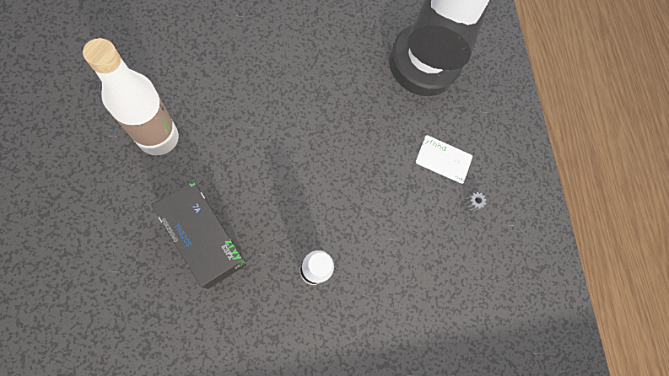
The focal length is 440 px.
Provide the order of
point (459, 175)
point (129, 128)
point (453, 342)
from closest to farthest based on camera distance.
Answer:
point (129, 128)
point (453, 342)
point (459, 175)

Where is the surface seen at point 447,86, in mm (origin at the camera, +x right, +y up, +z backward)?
(189, 169, -727)

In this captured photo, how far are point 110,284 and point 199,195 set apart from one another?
18.0 centimetres

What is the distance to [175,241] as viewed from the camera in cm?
56.4

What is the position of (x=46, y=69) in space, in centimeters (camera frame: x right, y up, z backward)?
(-43.2, 17.8, -67.3)

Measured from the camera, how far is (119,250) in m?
0.620

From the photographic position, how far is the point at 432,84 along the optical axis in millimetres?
715

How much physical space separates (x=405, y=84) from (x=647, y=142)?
1513 millimetres

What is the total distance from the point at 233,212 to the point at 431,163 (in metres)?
0.325

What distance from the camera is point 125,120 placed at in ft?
1.762

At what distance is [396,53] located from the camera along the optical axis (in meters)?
0.722

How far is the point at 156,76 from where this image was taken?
69.3cm

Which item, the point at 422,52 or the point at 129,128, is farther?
the point at 422,52

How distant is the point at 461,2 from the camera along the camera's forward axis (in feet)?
1.835

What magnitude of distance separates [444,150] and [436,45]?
176 mm

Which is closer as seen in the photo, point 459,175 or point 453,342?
point 453,342

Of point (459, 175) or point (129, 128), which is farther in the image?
point (459, 175)

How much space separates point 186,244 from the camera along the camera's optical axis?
565mm

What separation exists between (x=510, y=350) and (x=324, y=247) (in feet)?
1.060

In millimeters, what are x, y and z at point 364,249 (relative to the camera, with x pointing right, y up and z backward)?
(45, -94, -665)

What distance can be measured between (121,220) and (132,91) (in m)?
0.213

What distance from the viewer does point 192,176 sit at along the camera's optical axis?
2.165 feet

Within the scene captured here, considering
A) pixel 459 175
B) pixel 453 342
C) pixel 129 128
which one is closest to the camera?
pixel 129 128
